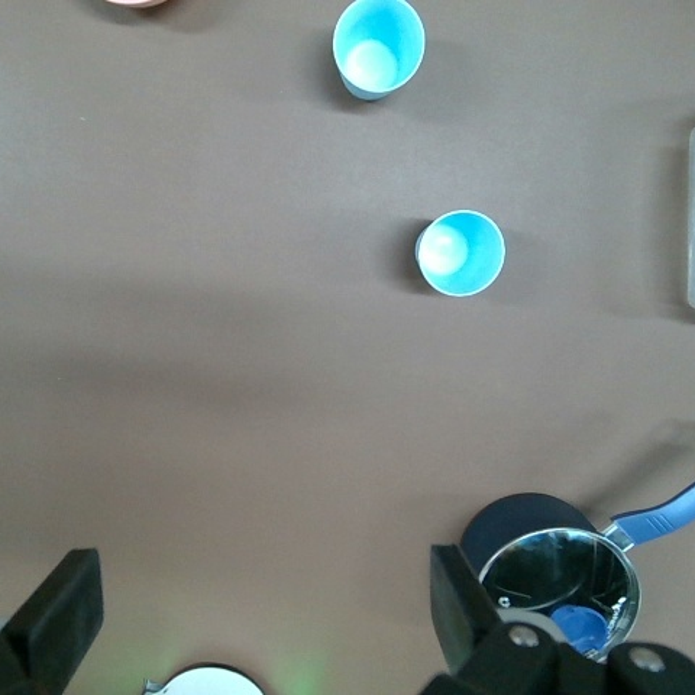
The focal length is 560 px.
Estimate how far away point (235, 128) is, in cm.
56.0
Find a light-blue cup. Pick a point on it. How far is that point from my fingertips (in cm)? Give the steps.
Where the fingertips would meet: pixel (267, 553), depth ≈ 16.4 cm
Light-blue cup: pixel (380, 39), depth ≈ 51.6 cm
Forward = object depth - fingertip depth = 51.6 - 16.4 = 35.2 cm
Right of the fingertips ≈ 8.1 cm
Down from the fingertips ≈ -34.7 cm
Total distance = √(forward² + right² + down²) = √(35.2² + 8.1² + (-34.7)²) = 50.1 cm
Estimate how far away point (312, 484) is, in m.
0.64
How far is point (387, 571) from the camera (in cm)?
66.2
